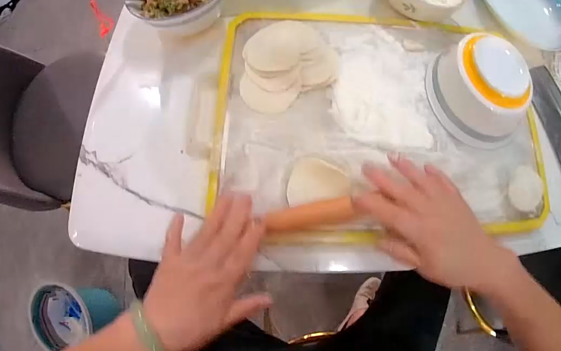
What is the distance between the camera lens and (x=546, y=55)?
407 millimetres

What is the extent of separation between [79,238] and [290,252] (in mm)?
277

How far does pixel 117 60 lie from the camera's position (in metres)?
0.43

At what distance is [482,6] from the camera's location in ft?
1.39

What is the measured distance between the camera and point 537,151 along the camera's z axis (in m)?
0.36

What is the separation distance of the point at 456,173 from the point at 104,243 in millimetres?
438

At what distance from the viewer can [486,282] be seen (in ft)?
0.90

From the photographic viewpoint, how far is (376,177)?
1.077ft

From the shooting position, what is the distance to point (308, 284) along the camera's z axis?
1.06 m

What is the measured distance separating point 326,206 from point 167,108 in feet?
0.78

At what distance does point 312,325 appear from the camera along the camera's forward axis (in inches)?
41.63

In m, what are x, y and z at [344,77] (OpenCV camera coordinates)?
(0.079, -0.118, 0.388)

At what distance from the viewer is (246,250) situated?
310mm

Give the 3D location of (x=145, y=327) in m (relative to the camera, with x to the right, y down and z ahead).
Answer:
(-0.120, 0.141, 0.261)

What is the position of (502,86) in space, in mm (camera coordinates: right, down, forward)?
(250, -92, 302)

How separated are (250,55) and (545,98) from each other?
459 millimetres
